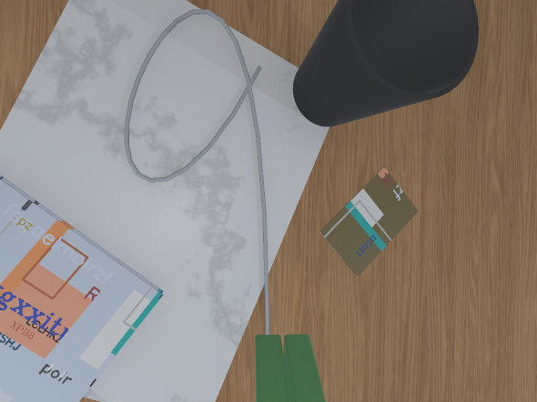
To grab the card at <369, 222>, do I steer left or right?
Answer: Right.
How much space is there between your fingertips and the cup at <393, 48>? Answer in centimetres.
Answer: approx 23 centimetres
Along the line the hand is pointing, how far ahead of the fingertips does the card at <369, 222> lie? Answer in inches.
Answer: 7 inches in the pointing direction.
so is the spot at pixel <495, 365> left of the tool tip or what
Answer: No
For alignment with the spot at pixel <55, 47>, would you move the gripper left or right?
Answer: Left, that's it.
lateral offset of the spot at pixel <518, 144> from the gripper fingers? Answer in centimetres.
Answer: Around 26 centimetres to the right.
